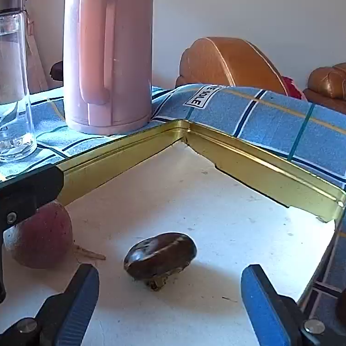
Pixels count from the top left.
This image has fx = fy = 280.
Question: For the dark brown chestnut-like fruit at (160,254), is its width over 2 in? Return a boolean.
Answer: False

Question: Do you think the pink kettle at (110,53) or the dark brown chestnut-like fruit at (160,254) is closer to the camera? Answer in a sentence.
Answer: Between the pink kettle at (110,53) and the dark brown chestnut-like fruit at (160,254), the one closer to the camera is the dark brown chestnut-like fruit.

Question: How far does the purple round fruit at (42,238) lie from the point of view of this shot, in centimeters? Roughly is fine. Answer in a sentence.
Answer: From the lens, the purple round fruit at (42,238) is about 16 cm away.

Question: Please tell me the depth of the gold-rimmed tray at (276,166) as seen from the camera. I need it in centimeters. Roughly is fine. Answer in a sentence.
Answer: The estimated depth of the gold-rimmed tray at (276,166) from the camera is 25 cm.

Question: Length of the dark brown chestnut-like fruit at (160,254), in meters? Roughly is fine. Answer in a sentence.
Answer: At its longest, the dark brown chestnut-like fruit at (160,254) measures roughly 0.04 m.

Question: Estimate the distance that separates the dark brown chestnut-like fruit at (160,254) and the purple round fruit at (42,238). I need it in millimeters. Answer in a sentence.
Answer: In the real scene, the dark brown chestnut-like fruit at (160,254) and the purple round fruit at (42,238) are separated by 75 mm, point to point.

